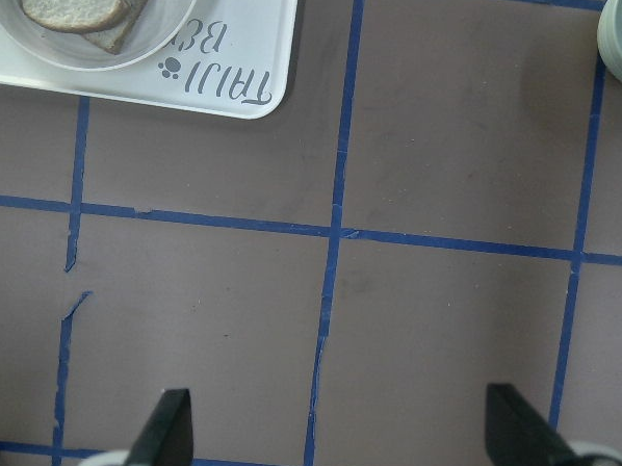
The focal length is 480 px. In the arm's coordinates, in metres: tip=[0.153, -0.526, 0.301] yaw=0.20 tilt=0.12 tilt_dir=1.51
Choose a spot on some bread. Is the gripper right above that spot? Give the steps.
Bread: at (81, 3)
Going straight down, the gripper lands at: (304, 283)
Gap right in the image ≈ -0.186 m
Gap up in the image ≈ 0.247 m
Image right, in the arm's axes = (cos(yaw), sin(yaw)) = (cos(0.20), sin(0.20)) = (0.980, 0.199)
Image up, in the arm's axes = (-sin(yaw), cos(yaw)) = (-0.199, 0.980)
Move = gap right * image right + gap up * image up = -0.186 * (0.980, 0.199) + 0.247 * (-0.199, 0.980) = (-0.231, 0.205) m
Goal = tip + move = (0.153, -0.526) + (-0.231, 0.205) = (-0.078, -0.321) m
Distance to move = sqrt((-0.231)^2 + 0.205^2) = 0.309 m
Lined up (within 0.02 m)? 0.309 >= 0.02, so no
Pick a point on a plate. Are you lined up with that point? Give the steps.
Plate: at (166, 11)
Going straight down, the gripper lands at: (304, 283)
Gap right in the image ≈ -0.123 m
Gap up in the image ≈ 0.255 m
Image right, in the arm's axes = (cos(yaw), sin(yaw)) = (cos(0.20), sin(0.20)) = (0.980, 0.199)
Image up, in the arm's axes = (-sin(yaw), cos(yaw)) = (-0.199, 0.980)
Move = gap right * image right + gap up * image up = -0.123 * (0.980, 0.199) + 0.255 * (-0.199, 0.980) = (-0.171, 0.225) m
Goal = tip + move = (0.153, -0.526) + (-0.171, 0.225) = (-0.018, -0.301) m
Distance to move = sqrt((-0.171)^2 + 0.225^2) = 0.283 m
Lined up (within 0.02 m)? 0.283 >= 0.02, so no
